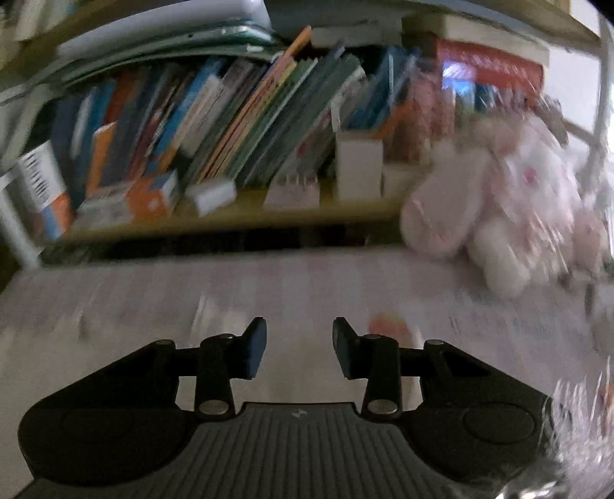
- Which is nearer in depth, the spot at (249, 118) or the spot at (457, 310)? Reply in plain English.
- The spot at (457, 310) is nearer the lens.
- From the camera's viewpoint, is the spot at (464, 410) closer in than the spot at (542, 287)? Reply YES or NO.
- YES
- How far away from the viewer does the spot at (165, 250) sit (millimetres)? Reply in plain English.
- It's 331 mm away.
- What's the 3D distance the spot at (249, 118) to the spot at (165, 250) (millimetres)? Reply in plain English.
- Somewhere around 190 mm.
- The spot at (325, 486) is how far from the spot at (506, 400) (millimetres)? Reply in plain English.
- Around 47 mm.
